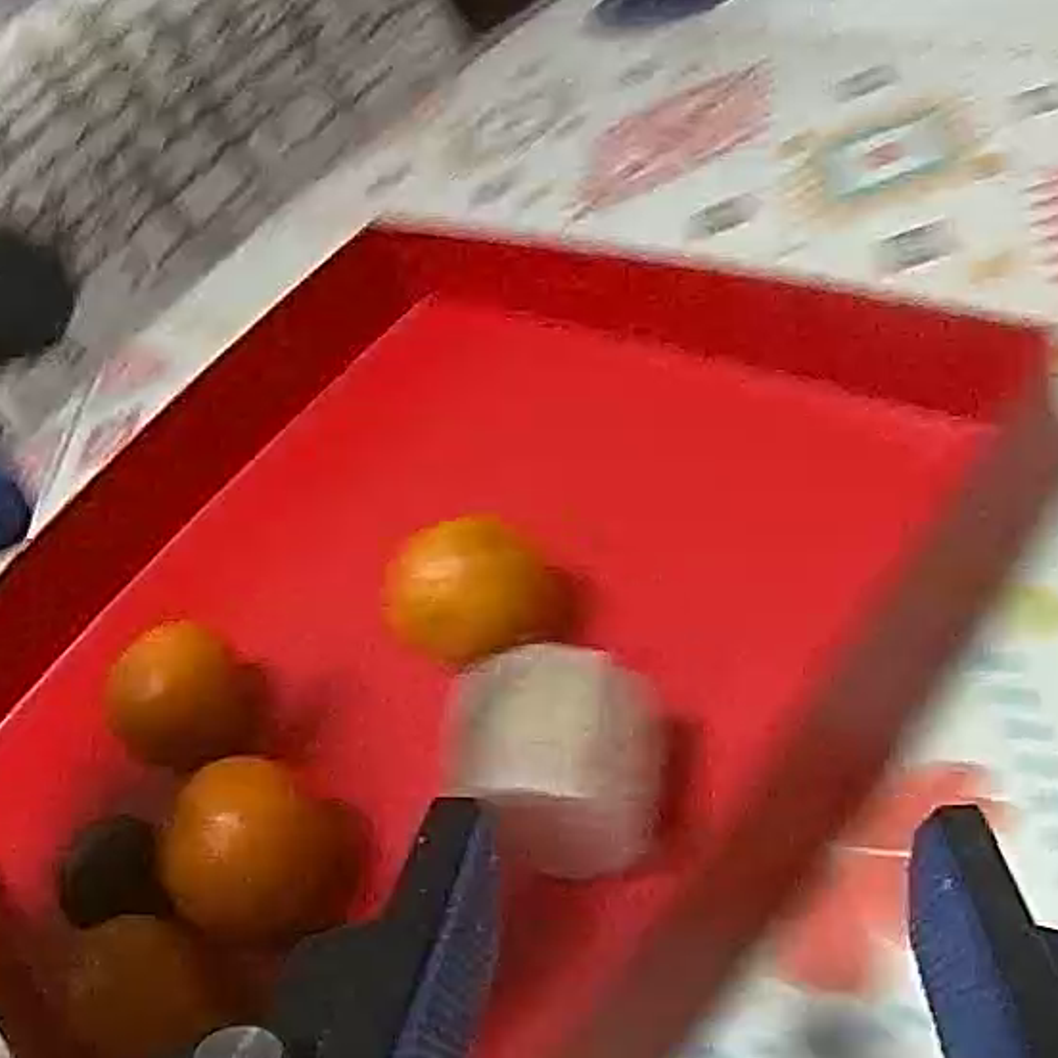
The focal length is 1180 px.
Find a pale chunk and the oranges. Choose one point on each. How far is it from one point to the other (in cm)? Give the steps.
Pale chunk: pixel (554, 756), depth ≈ 19.4 cm
Oranges: pixel (470, 587), depth ≈ 24.1 cm
Offset in the image plane ≈ 3.5 cm
Depth offset = 24.1 - 19.4 = 4.7 cm
Total distance = sqrt(offset in the image plane^2 + depth offset^2) = sqrt(3.5^2 + 4.7^2) = 5.9 cm
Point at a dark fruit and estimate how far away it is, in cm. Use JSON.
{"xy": [114, 865], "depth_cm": 22.2}
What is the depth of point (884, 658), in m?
0.198
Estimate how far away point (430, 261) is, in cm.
35.6
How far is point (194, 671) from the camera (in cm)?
25.0
